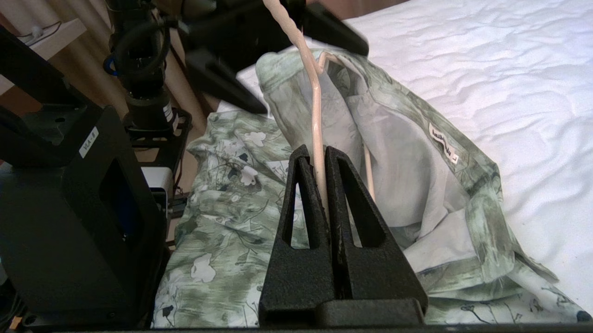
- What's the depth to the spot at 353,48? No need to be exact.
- 9 inches
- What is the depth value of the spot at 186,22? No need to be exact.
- 9 inches
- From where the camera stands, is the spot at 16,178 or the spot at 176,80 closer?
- the spot at 16,178
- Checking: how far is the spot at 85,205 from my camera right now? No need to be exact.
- 12 inches
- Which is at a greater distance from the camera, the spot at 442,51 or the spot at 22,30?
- the spot at 22,30
